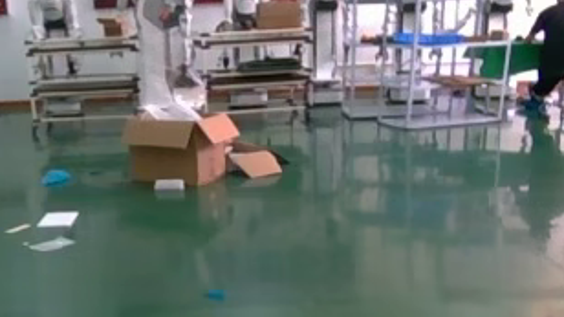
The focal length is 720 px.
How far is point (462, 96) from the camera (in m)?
6.819
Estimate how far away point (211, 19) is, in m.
7.118
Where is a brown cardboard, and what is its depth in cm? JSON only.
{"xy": [169, 149], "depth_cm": 439.5}
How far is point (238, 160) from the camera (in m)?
4.686
